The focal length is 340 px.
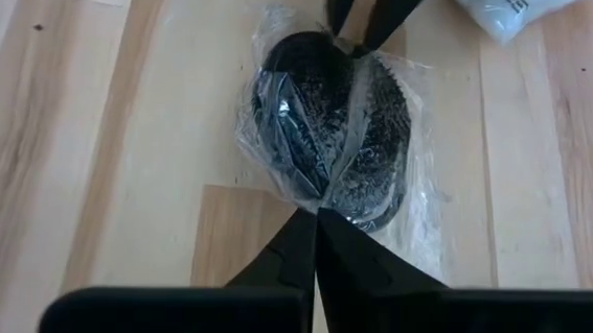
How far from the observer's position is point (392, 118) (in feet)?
0.480

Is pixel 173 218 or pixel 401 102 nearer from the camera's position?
pixel 173 218

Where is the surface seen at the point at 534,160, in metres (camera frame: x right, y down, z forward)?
(0.122, -0.003, 0.177)

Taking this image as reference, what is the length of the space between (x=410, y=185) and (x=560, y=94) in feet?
0.364

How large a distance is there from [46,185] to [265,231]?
8.4 centimetres

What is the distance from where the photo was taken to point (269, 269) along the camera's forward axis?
0.213 ft

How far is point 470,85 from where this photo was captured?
0.179 meters

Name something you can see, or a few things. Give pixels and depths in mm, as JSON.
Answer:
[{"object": "black bagged disc", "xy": [329, 127], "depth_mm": 135}]

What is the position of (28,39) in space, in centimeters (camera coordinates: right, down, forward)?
(-11.0, -5.2, 13.3)

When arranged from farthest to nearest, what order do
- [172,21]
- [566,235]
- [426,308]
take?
[566,235]
[172,21]
[426,308]

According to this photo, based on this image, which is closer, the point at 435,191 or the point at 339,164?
the point at 339,164

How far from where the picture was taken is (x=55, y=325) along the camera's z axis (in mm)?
36

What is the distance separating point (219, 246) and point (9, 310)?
7.3 centimetres

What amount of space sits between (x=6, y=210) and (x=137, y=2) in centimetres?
10.0

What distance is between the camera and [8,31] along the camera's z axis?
0.432 ft

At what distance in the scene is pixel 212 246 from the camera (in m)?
0.131

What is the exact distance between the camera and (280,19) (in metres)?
0.160

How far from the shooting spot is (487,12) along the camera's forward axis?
0.170 metres
